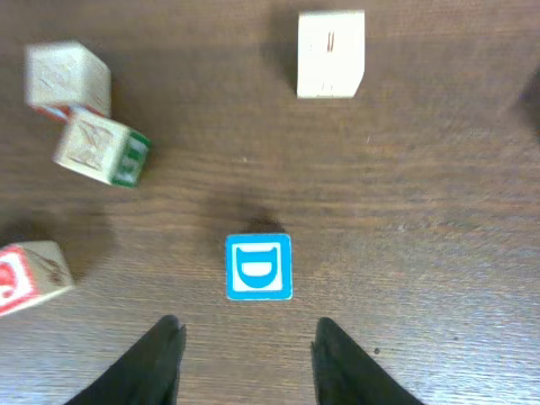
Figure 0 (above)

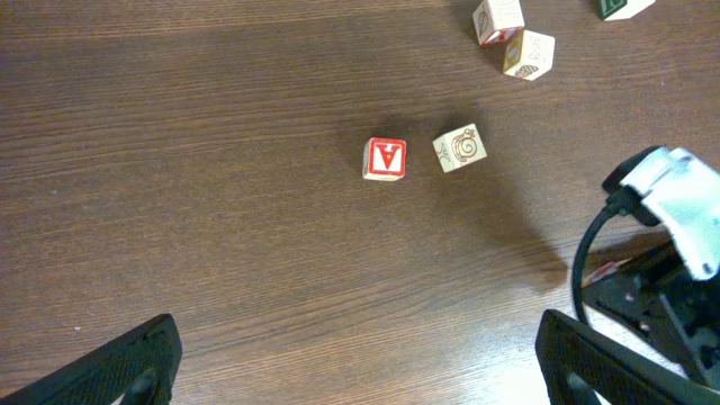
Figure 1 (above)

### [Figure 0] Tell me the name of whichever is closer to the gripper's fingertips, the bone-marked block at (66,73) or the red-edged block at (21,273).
The red-edged block

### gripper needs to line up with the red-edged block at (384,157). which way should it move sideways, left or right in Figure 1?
Right

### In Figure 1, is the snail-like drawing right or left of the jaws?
Right

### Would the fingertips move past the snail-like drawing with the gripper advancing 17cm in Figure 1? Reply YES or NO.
NO

